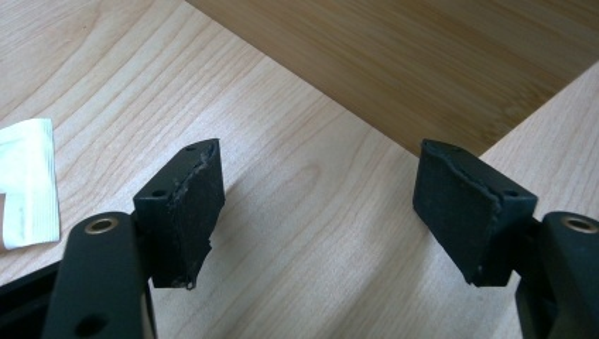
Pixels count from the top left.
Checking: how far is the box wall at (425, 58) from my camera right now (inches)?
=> approx. 3 in
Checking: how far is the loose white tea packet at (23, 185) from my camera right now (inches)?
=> approx. 4 in
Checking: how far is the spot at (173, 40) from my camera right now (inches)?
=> approx. 5 in
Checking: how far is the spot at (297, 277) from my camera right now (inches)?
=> approx. 4 in
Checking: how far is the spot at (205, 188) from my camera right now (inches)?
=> approx. 3 in
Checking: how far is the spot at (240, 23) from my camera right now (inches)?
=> approx. 5 in
